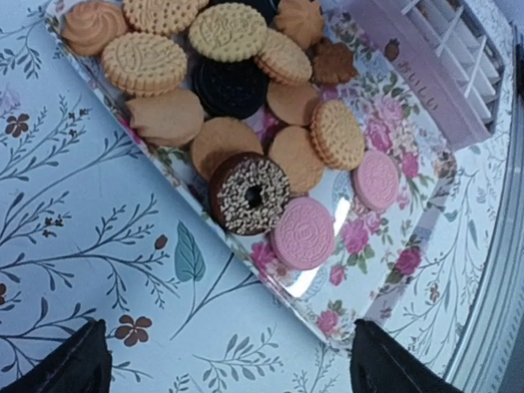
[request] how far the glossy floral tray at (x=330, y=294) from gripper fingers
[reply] 0.128 metres
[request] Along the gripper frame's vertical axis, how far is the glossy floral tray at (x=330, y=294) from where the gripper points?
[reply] 0.071 metres down
